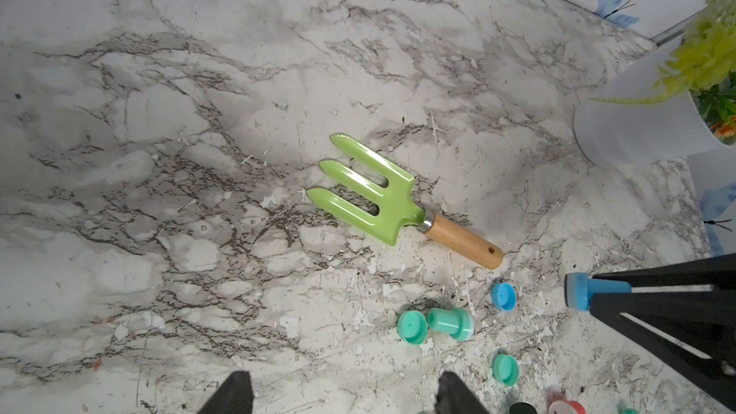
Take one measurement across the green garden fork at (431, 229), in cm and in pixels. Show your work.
Actual span ~ 18.9 cm
Opposite edges: (319, 162), (495, 268)
Span in pixels = sqrt((495 - 319)**2 + (268 - 162)**2) = 205 px
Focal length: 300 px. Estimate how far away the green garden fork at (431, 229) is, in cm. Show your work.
Depth = focal length * actual span / span in pixels = 300 * 18.9 / 205 = 27.7 cm
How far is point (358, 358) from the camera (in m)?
0.242
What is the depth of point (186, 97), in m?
0.224
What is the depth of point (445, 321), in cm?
25.8
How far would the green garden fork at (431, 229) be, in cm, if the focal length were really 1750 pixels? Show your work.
Depth = focal length * actual span / span in pixels = 1750 * 18.9 / 205 = 161.3 cm
